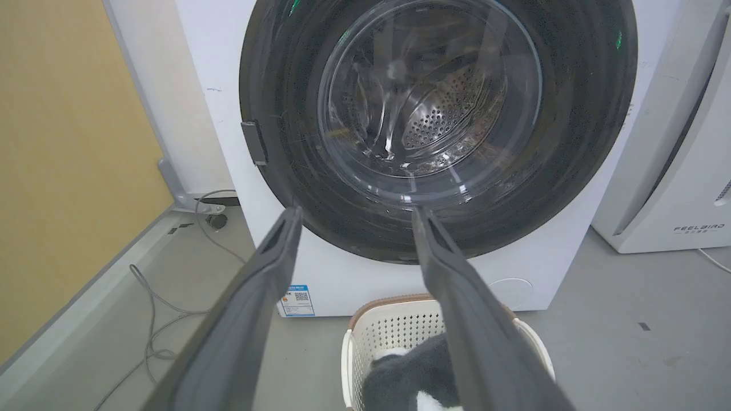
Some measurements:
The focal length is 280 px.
- which is nearer, point (616, 309) or point (155, 297)
= point (616, 309)
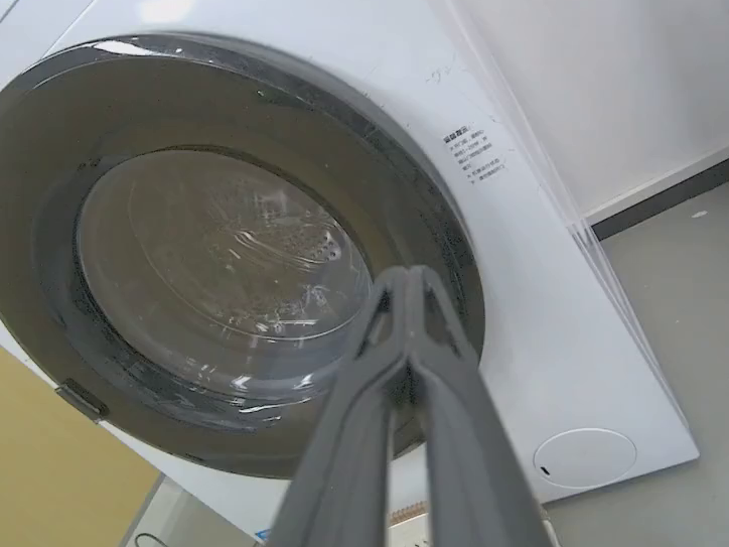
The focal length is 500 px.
- which is nearer, point (638, 141) or point (13, 463)
= point (638, 141)
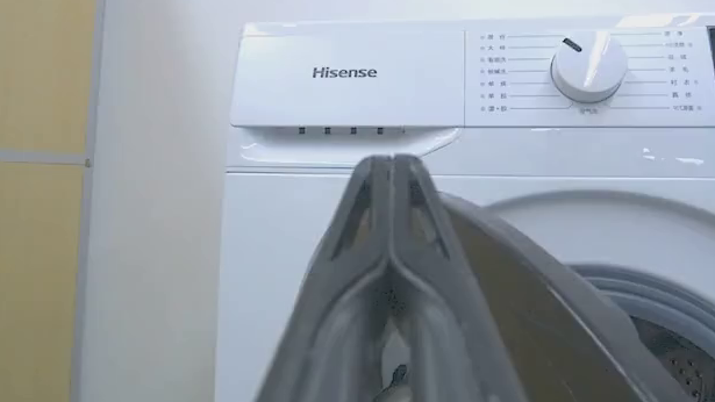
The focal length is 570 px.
- which is nearer, point (570, 90) or point (124, 40)
= point (570, 90)
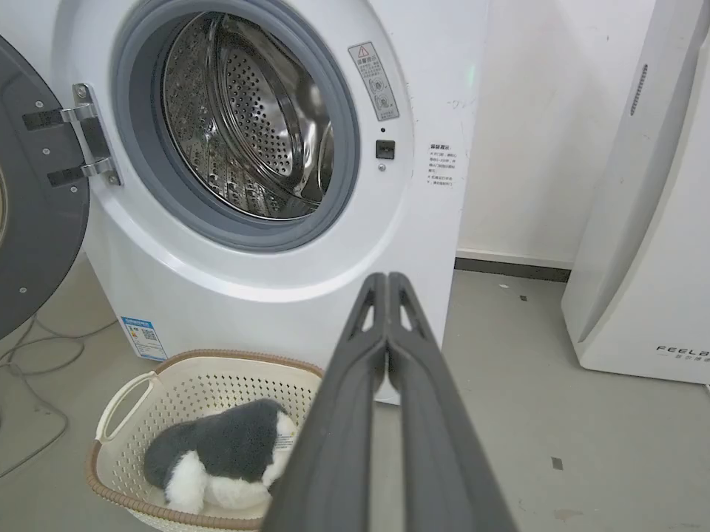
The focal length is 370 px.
- which is nearer, point (147, 355) or point (384, 121)
= point (384, 121)
